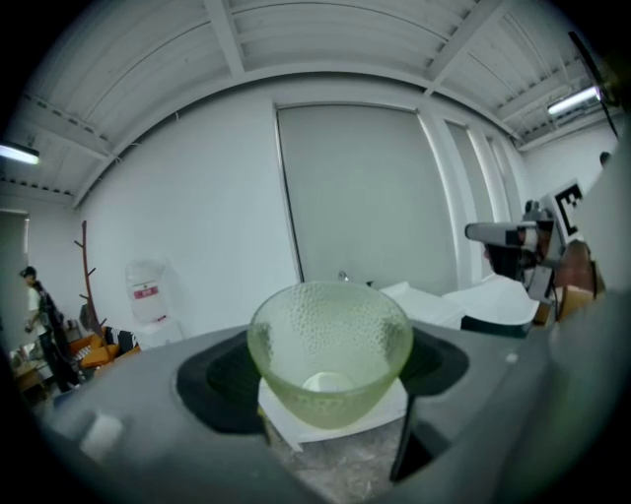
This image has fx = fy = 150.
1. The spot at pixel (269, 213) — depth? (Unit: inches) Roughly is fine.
39 inches
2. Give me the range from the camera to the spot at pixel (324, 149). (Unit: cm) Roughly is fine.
116 centimetres
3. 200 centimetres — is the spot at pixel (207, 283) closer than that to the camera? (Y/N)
Y
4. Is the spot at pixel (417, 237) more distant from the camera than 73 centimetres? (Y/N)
Y
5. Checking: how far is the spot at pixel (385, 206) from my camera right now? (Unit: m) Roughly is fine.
1.18 metres
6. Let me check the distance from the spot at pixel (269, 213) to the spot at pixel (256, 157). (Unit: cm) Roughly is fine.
47 centimetres
